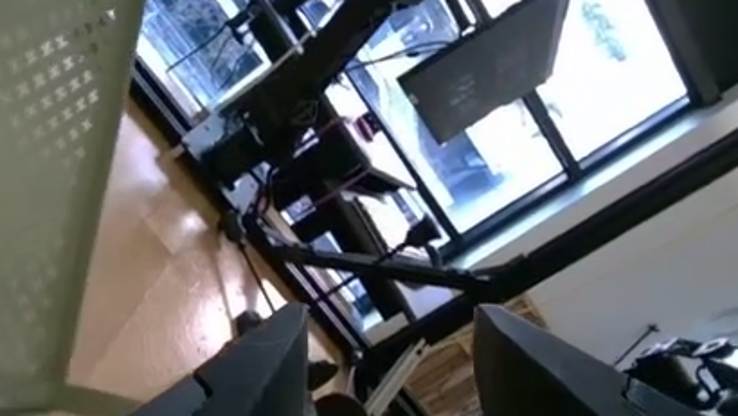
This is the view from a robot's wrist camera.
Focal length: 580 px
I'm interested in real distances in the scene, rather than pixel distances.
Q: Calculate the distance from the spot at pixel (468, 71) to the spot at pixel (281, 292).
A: About 0.73 metres, straight-line.
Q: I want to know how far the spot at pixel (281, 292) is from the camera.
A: That's 0.79 metres.
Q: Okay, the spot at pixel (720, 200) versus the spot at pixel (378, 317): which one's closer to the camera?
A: Going with the spot at pixel (378, 317).
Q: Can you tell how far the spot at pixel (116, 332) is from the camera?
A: I'd say 0.44 metres.
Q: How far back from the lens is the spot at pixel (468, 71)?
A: It's 1.29 metres away.
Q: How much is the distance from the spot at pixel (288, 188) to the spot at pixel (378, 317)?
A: The distance is about 0.33 metres.
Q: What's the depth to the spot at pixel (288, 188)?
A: That's 1.18 metres.
